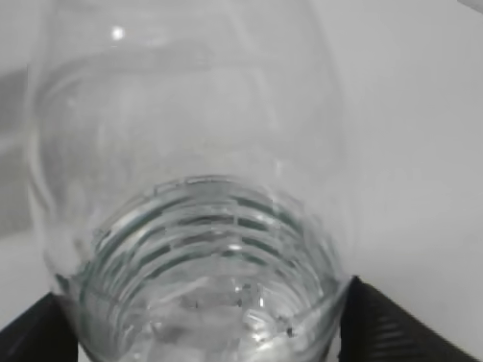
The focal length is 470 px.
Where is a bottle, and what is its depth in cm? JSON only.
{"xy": [188, 165], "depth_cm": 25.7}
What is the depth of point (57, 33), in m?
0.36
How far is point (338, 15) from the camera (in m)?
0.35
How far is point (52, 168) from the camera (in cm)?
25.8
